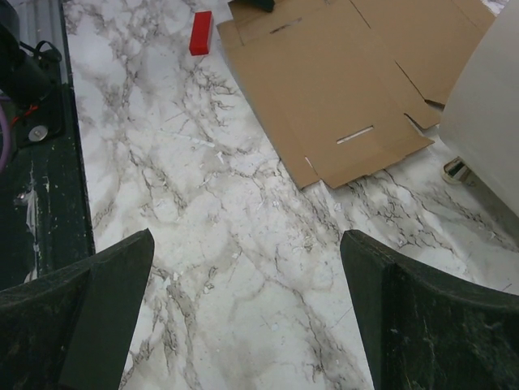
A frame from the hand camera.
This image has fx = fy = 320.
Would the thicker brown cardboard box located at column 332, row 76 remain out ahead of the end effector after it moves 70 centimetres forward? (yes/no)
No.
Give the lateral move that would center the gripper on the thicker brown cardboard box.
Right 11.0 centimetres.
